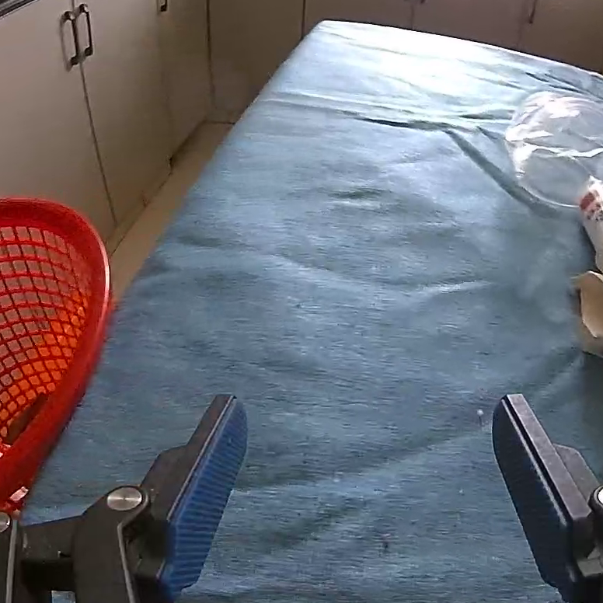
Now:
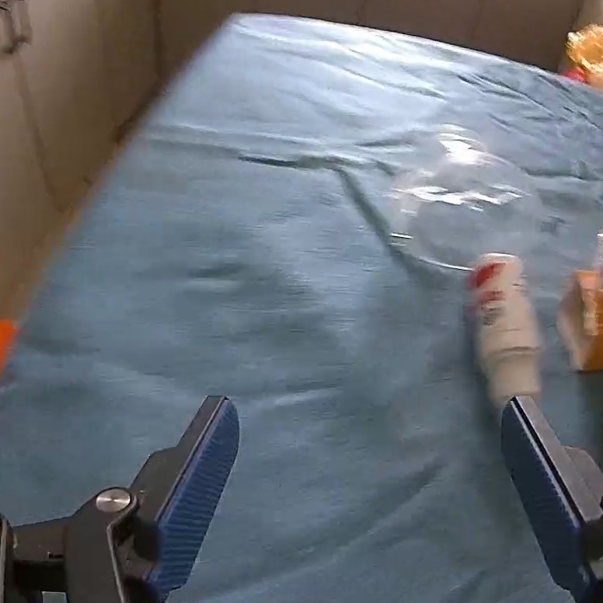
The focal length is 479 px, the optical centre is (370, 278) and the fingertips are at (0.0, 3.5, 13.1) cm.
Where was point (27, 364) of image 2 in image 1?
[185, 255]
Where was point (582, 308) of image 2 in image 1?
out of view
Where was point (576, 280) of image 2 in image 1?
out of view
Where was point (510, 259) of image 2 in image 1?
out of view
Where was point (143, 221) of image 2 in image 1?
[281, 157]
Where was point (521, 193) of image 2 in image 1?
out of view
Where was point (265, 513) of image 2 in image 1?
[447, 376]
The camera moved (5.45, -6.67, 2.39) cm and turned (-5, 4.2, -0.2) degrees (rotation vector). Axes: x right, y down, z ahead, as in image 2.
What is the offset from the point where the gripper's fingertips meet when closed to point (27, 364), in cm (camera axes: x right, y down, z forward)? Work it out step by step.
Same point in image 1: (185, 255)
Lens distortion: too large to triangulate
Depth by eye ~ 17.7 cm
Right of the camera ~ -15.9 cm
Down from the camera ~ 4.0 cm
From the fingertips = (right, down, depth) - fingertips = (-15.9, 4.0, 17.7) - (0.0, 3.5, 13.1) = (-15.9, 0.5, 4.6) cm
If I closed now, would that point be between the fingertips? no
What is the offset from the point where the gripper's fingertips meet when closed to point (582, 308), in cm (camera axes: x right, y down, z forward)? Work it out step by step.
Same point in image 1: out of view, so can't triangulate
Depth by eye ~ 24.5 cm
Right of the camera ~ 11.7 cm
Down from the camera ~ 1.6 cm
From the fingertips = (right, down, depth) - fingertips = (11.7, 1.6, 24.5) - (0.0, 3.5, 13.1) = (11.7, -1.9, 11.4) cm
If I closed now, would that point be between the fingertips? no
